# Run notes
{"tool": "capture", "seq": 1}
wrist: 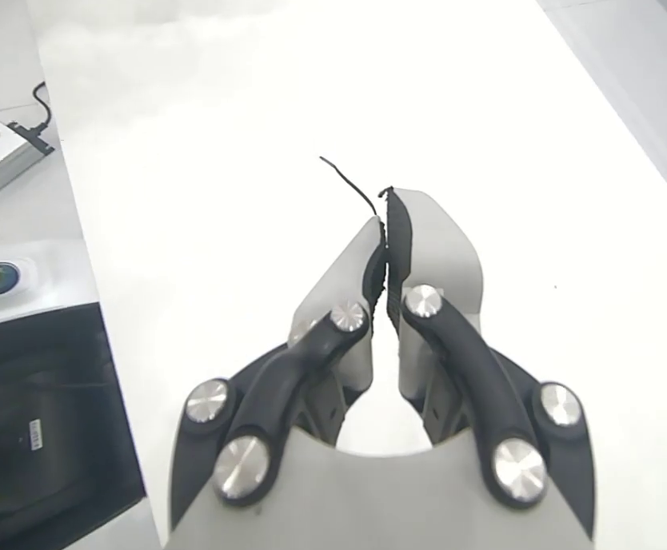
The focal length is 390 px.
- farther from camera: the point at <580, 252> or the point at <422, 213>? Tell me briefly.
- The point at <580, 252> is farther.
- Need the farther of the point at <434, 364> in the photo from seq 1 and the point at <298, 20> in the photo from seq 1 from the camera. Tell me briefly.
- It would be the point at <298, 20> in the photo from seq 1.
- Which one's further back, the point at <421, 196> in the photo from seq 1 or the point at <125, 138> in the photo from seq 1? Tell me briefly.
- the point at <125, 138> in the photo from seq 1
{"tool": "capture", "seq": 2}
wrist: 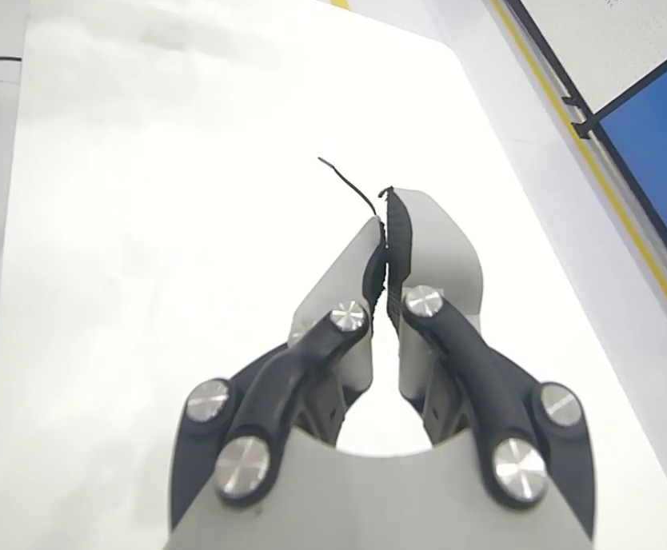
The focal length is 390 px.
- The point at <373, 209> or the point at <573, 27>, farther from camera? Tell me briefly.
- The point at <573, 27>, by depth.
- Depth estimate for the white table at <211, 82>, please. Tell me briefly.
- Estimated at 371 mm.
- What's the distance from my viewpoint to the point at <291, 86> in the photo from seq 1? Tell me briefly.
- Roughly 352 mm.
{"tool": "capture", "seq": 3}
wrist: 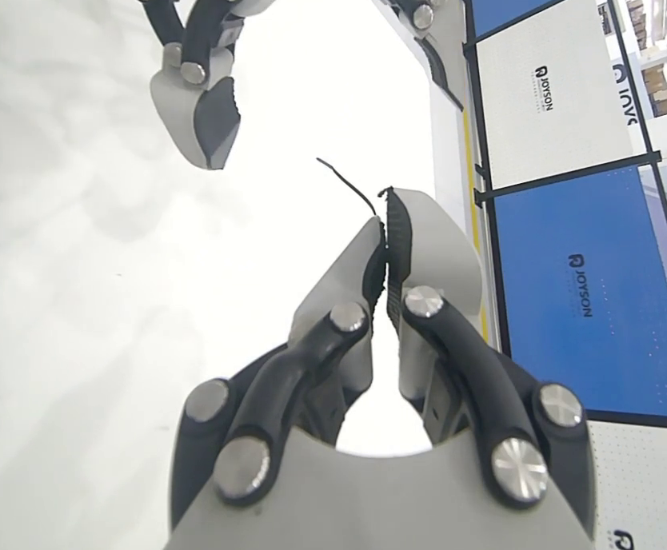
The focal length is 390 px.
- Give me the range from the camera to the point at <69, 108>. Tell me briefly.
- Close to 229 mm.
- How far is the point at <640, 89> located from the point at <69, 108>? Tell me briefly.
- That's roughly 2881 mm.
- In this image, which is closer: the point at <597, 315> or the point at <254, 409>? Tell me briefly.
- That would be the point at <254, 409>.
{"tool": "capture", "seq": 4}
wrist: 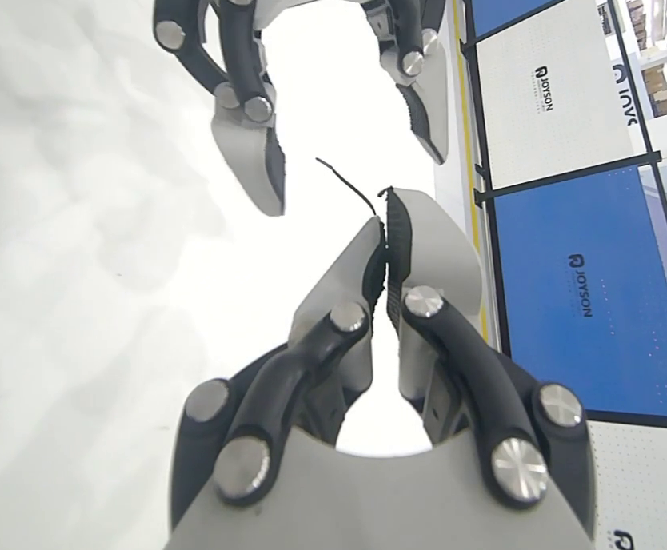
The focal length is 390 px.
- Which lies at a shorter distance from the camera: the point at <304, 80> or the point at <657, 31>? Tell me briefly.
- Should be the point at <304, 80>.
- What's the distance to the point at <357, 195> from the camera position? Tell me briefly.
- 431 mm.
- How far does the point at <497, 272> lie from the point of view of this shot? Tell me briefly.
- 2301 mm from the camera.
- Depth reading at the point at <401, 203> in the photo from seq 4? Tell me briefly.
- The camera is 113 mm from the point at <401, 203> in the photo from seq 4.
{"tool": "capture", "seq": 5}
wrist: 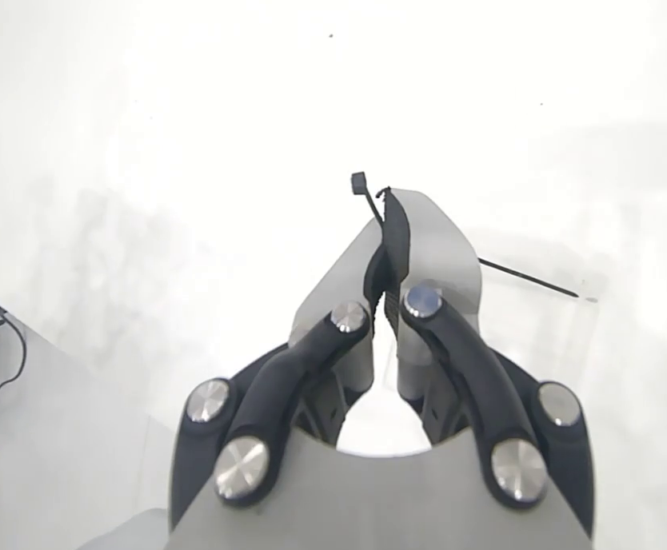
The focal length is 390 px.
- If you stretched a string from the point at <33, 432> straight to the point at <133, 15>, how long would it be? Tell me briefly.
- Roughly 2462 mm.
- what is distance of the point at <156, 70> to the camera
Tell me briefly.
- Roughly 332 mm.
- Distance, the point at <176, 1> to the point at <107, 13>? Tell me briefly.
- 98 mm or so.
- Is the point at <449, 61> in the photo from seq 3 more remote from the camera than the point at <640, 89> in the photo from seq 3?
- no
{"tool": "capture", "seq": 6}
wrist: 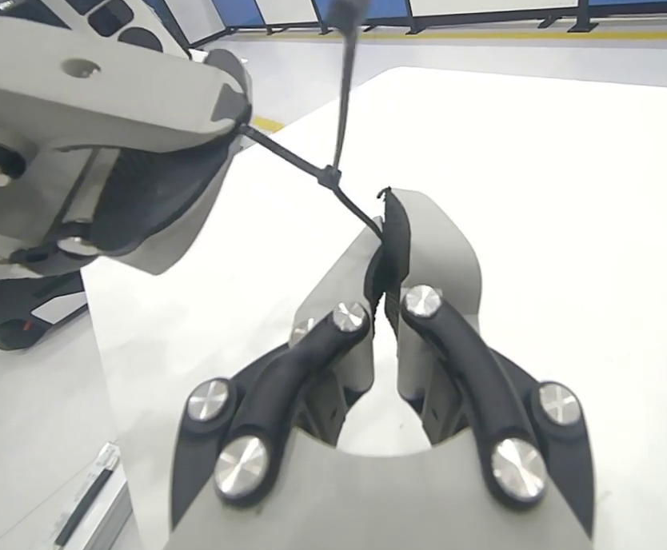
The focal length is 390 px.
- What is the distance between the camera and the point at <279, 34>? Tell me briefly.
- Approximately 3849 mm.
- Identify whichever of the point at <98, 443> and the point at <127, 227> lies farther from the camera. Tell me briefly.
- Probably the point at <98, 443>.
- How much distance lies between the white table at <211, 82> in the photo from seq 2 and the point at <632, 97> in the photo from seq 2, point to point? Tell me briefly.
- Close to 2436 mm.
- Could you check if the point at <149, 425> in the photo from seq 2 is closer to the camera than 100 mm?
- no
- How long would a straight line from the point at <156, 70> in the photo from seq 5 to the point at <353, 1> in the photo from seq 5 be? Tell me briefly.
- Straight line: 204 mm.
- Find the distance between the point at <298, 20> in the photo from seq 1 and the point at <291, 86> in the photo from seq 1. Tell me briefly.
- Roughly 92 mm in a straight line.
